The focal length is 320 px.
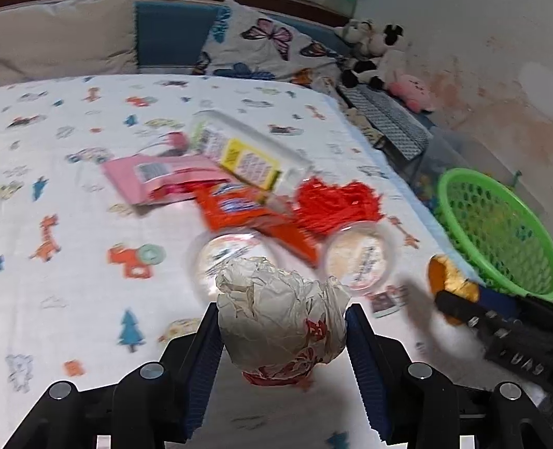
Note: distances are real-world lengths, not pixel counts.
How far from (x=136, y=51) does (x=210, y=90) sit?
77.0 centimetres

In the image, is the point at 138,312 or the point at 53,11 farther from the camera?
the point at 53,11

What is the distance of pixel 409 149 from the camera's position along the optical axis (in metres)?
1.058

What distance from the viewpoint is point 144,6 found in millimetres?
903

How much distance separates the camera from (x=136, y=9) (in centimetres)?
89.2

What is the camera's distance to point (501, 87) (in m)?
0.882

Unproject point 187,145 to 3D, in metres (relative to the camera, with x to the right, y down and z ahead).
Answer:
(-0.097, -0.087, 0.332)

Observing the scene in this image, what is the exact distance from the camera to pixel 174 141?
1.046 ft

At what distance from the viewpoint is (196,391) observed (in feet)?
0.249

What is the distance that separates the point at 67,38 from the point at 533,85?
1.577 m

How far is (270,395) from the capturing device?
190 millimetres

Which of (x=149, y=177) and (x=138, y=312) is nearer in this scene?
(x=138, y=312)

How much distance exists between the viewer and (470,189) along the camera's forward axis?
1.617ft

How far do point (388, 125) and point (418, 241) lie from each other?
36.69 inches

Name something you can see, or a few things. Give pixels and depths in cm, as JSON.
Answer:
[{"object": "printed bed sheet", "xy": [25, 293], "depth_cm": 17.9}]

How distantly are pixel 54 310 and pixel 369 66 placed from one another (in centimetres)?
143.3

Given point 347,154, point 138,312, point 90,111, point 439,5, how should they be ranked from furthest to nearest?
point 439,5 > point 347,154 > point 90,111 > point 138,312

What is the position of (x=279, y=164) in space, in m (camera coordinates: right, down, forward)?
(0.003, -0.058, 0.305)
